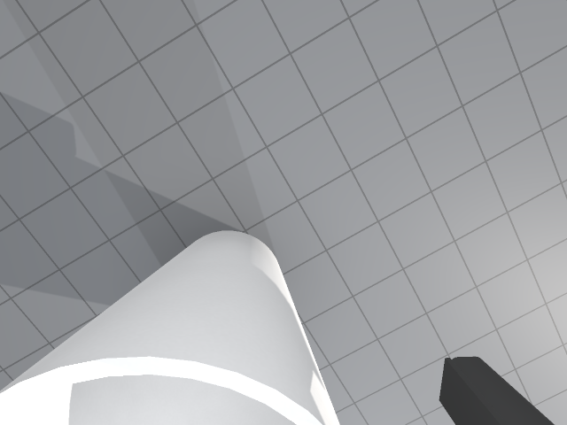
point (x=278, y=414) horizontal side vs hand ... right
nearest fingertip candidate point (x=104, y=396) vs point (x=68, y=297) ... point (x=104, y=396)
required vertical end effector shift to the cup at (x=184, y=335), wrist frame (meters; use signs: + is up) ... +0.026
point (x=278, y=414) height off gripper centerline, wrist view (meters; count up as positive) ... -0.029
